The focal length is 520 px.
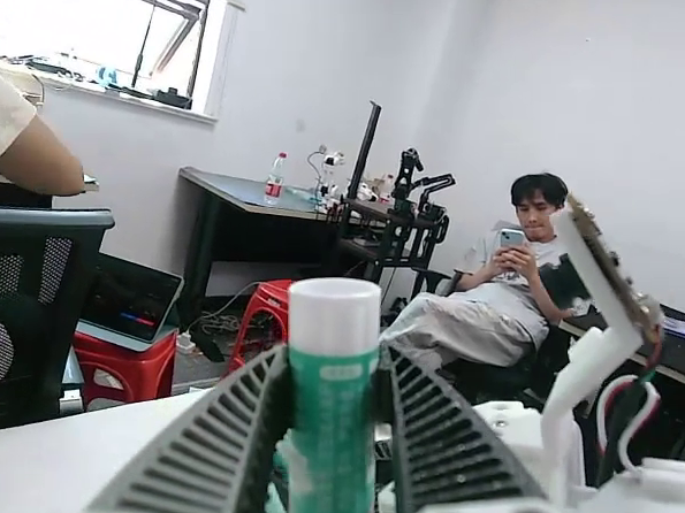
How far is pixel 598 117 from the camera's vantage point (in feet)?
8.418

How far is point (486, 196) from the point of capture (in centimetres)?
295.4

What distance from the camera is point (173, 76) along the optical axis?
2.401 meters

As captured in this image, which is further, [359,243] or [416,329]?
[359,243]

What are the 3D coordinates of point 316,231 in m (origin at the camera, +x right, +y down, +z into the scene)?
(-0.146, -0.136, 2.853)

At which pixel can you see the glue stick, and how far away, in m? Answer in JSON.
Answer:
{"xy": [334, 404], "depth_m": 0.115}

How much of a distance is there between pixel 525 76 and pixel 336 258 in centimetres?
143.6

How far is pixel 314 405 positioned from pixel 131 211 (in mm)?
2558

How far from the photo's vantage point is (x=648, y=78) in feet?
7.911

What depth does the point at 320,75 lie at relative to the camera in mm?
2767

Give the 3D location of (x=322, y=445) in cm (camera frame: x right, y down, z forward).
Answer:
(-0.4, 4.3, 11.7)

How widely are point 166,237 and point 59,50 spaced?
3.045 feet

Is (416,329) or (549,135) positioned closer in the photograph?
(416,329)

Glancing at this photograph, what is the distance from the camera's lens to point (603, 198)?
2.546 m

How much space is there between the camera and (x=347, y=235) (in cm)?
245.0

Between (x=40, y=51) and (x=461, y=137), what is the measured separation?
215.0 centimetres

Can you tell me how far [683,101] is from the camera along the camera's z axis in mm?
2317
